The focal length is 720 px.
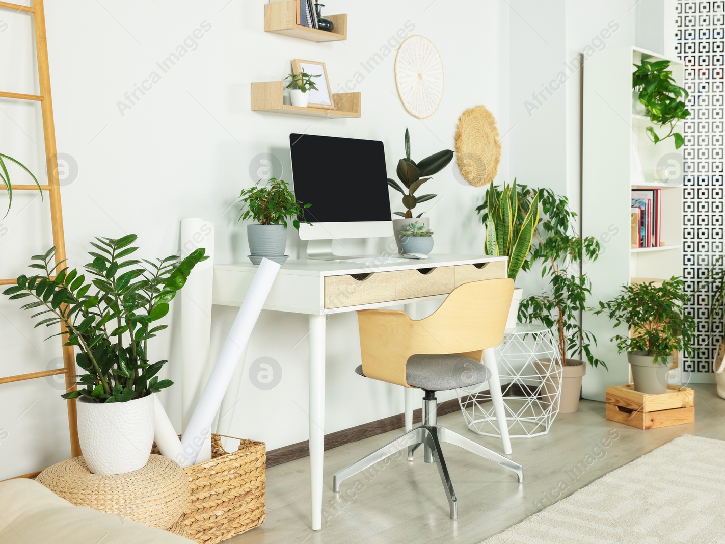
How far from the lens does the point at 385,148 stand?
3.48 m

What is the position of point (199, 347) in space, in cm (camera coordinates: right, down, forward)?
(-56, 26, 251)

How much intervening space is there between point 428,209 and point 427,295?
3.29 ft

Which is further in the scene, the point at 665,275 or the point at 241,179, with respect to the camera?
the point at 665,275

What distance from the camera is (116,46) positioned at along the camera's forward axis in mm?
2442

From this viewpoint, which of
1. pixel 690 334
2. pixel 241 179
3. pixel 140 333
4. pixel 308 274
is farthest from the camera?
pixel 690 334

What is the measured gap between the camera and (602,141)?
3.99 metres

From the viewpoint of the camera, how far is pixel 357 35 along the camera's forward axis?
3324 millimetres

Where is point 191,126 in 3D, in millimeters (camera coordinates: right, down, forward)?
(-633, -538, 2692)

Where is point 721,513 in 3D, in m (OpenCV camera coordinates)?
(1.21, 0.82, 2.44)

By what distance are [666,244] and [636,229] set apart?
348 mm

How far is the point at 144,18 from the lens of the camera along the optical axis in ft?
8.26

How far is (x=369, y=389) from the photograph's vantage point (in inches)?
137

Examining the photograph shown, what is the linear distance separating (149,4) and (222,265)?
947mm

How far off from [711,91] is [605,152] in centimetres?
101

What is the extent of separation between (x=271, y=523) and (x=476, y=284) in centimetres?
108

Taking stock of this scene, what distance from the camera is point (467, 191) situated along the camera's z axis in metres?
3.98

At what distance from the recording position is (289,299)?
248 cm

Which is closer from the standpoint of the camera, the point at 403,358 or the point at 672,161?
the point at 403,358

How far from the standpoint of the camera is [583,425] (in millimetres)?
3572

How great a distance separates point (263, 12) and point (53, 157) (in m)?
1.12

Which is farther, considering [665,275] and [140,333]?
[665,275]

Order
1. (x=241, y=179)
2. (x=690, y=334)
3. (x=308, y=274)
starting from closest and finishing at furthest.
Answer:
(x=308, y=274), (x=241, y=179), (x=690, y=334)
